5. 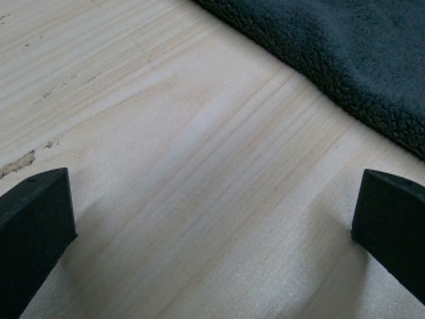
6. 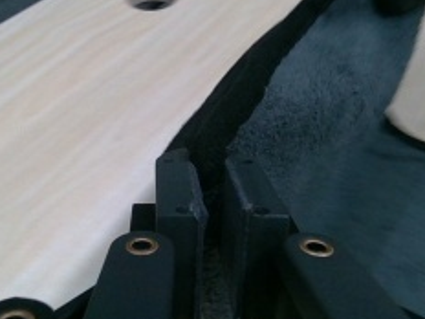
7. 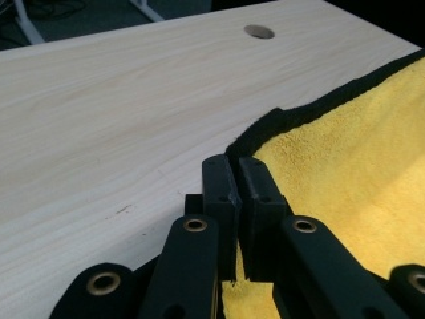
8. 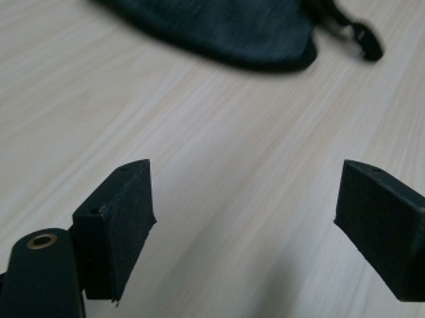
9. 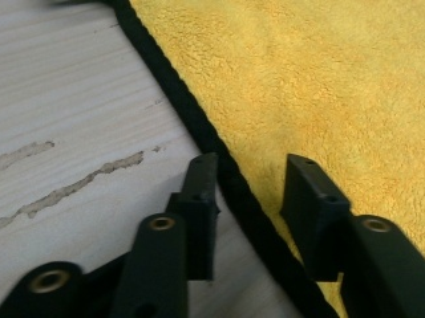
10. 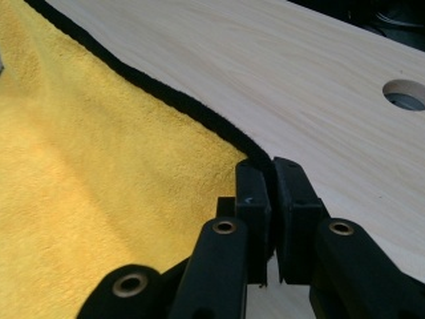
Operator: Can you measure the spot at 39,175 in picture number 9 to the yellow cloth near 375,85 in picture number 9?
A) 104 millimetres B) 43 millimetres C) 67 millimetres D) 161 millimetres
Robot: D
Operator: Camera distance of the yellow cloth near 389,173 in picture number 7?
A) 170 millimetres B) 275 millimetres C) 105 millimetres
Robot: B
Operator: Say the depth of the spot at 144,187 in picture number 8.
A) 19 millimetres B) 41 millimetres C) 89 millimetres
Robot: C
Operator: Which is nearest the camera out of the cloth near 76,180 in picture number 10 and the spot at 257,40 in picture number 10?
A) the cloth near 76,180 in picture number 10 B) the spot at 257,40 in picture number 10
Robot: A
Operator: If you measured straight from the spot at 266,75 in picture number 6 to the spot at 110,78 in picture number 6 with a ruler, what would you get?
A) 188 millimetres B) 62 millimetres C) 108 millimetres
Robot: A
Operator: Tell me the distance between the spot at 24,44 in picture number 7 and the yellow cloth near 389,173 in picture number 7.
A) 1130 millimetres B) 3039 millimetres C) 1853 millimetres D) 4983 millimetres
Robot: C
